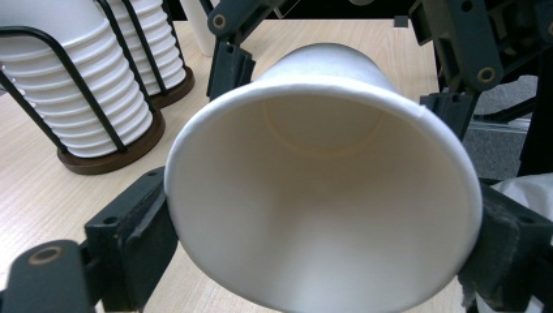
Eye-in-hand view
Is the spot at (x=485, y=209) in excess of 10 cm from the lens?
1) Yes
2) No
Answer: 2
